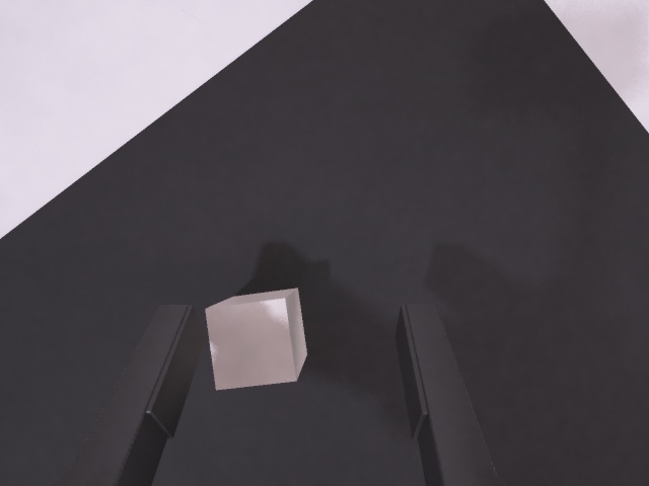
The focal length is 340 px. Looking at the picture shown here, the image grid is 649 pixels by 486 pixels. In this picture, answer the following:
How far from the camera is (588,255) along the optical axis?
139 mm

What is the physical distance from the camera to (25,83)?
16.0 centimetres

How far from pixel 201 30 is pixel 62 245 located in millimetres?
117

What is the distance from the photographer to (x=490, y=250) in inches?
5.58

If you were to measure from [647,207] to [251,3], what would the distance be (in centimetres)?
18.9

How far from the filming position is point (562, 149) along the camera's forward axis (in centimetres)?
14.0

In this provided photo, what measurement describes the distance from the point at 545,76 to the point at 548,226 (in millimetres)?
63

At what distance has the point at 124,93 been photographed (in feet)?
0.511

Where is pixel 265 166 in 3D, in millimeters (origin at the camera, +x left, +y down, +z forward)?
(26, -34, 149)

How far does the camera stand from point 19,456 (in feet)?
0.515

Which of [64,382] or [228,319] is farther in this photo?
[64,382]

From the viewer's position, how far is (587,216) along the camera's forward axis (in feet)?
0.456

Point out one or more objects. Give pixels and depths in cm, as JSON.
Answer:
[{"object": "cube", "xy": [257, 339], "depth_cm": 11.9}]

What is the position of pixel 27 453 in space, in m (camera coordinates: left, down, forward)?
(0.137, 0.097, 0.157)

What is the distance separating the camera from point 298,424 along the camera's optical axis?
147 mm

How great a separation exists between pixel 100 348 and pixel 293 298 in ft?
0.314

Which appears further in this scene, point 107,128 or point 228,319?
point 107,128
